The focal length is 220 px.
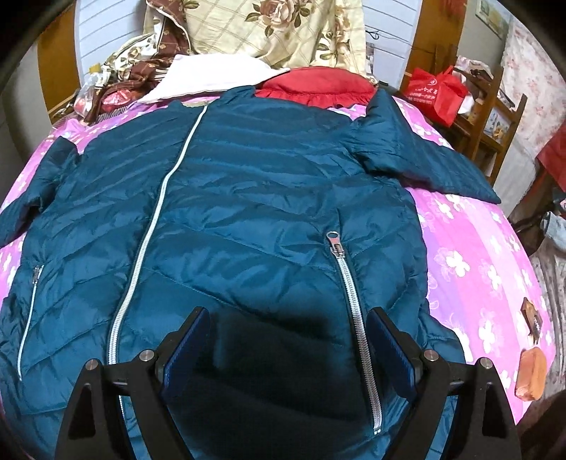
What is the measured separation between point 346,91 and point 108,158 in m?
0.605

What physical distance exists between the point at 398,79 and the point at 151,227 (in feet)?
4.597

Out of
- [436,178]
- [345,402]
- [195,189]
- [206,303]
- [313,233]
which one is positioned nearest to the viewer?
[345,402]

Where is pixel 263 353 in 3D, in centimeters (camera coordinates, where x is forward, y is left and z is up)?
(12.3, 1.3, -6.3)

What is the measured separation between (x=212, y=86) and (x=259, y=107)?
260 millimetres

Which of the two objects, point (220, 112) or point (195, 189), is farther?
point (220, 112)

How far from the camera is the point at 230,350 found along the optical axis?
0.400ft

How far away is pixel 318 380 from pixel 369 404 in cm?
4.1

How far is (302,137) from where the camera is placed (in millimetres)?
282

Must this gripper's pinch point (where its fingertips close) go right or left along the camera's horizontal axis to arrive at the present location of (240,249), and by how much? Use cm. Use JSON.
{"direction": "left", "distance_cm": 3.6}

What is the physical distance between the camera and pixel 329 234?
179 mm

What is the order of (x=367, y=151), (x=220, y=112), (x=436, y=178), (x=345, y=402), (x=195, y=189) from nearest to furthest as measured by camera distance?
(x=345, y=402) → (x=195, y=189) → (x=367, y=151) → (x=436, y=178) → (x=220, y=112)

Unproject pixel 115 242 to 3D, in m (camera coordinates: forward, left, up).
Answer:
(0.163, 0.162, 0.008)

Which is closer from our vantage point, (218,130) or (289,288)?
(289,288)

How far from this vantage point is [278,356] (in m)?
0.123

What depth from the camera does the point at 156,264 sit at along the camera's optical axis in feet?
0.517

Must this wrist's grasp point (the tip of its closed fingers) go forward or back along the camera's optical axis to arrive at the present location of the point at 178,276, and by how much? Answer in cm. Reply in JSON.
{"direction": "forward", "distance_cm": 2.1}

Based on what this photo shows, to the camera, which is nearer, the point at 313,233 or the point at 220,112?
the point at 313,233

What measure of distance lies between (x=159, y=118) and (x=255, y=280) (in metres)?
0.398

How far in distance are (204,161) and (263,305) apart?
0.201 meters

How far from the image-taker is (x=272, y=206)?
7.57 inches

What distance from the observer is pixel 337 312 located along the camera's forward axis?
14.2 centimetres

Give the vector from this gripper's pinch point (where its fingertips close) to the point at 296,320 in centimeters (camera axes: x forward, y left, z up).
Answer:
(0.7, -0.6, -0.8)

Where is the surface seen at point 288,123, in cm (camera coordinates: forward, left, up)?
(30.8, -0.5, 20.5)

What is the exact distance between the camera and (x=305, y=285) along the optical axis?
15.0cm

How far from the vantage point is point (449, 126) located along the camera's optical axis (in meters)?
0.698

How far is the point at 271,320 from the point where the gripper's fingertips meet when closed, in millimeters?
14
